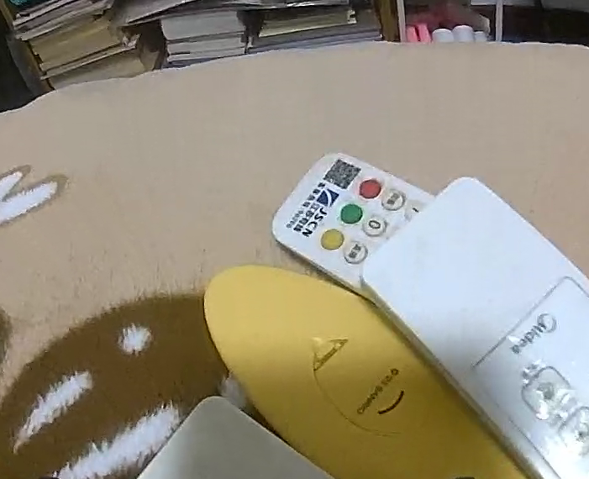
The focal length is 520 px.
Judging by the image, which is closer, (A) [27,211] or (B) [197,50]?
(A) [27,211]

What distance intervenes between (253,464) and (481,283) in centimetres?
7.8

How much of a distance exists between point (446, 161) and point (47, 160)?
218 mm

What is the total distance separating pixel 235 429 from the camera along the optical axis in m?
0.126

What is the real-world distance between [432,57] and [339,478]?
244 mm

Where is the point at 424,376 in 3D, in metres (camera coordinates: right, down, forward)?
(0.039, 0.039, 0.145)

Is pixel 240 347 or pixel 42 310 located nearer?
pixel 240 347

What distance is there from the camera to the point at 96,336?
0.584 ft

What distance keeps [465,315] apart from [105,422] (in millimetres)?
116

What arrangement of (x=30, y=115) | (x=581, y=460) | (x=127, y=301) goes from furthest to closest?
(x=30, y=115) → (x=127, y=301) → (x=581, y=460)

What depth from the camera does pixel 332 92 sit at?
0.271 metres

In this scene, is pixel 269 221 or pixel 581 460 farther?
pixel 269 221

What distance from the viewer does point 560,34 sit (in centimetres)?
108.6

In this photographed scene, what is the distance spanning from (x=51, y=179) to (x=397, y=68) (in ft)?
0.652

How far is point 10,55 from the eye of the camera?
35.70 inches

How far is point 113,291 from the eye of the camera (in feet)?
0.628

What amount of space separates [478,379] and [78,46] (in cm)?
95.8

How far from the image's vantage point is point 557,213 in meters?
0.187

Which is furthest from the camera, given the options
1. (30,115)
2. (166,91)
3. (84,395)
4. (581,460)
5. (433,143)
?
(30,115)

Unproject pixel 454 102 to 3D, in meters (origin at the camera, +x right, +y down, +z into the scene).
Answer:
(0.081, -0.072, 0.249)

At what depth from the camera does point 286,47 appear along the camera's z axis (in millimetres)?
940

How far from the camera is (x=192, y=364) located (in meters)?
0.164

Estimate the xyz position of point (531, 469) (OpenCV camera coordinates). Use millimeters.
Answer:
(62, 55, 113)
